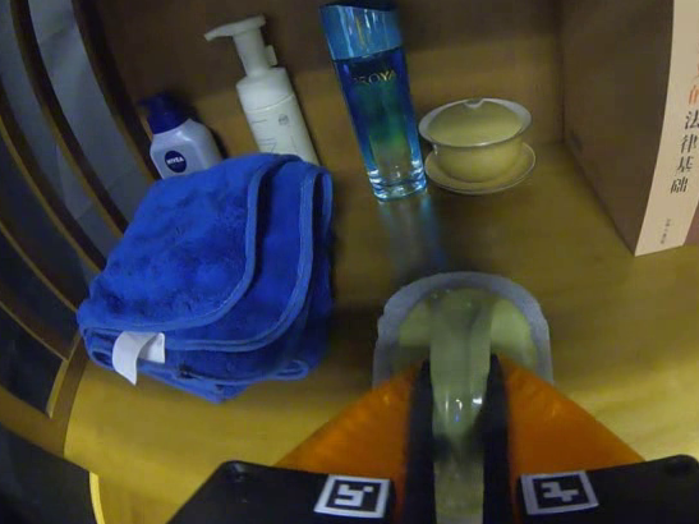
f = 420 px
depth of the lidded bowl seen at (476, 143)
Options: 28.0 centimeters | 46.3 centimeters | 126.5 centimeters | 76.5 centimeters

28.0 centimeters

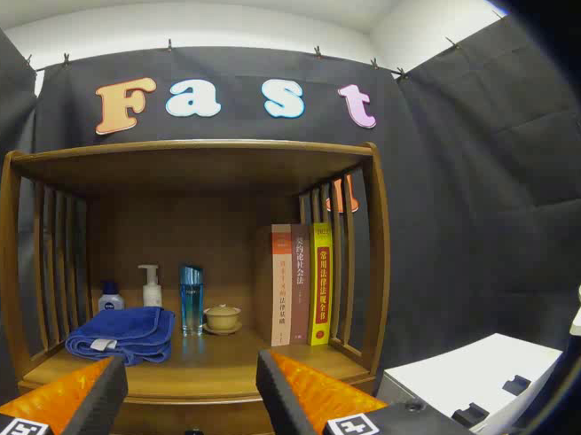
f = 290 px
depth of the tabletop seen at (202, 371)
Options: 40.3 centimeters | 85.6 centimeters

40.3 centimeters

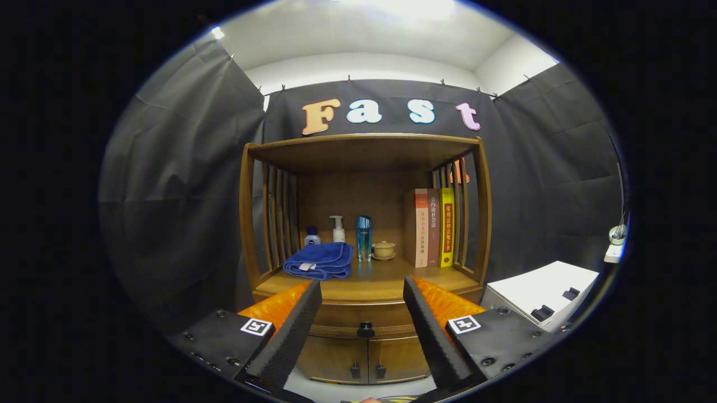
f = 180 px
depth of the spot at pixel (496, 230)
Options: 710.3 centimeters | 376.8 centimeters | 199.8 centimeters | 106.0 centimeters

106.0 centimeters

